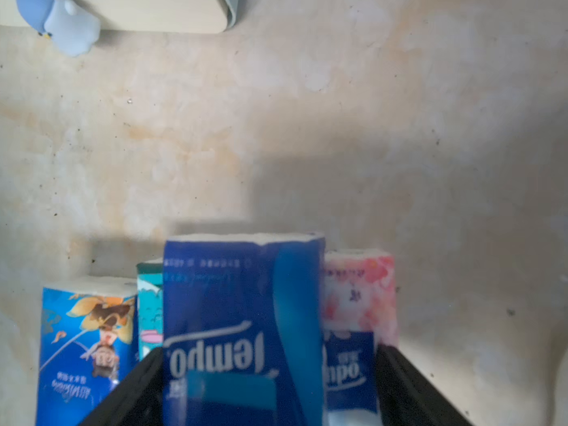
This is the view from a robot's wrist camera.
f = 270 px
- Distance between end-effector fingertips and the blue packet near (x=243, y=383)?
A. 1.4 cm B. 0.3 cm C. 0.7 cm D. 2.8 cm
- D.
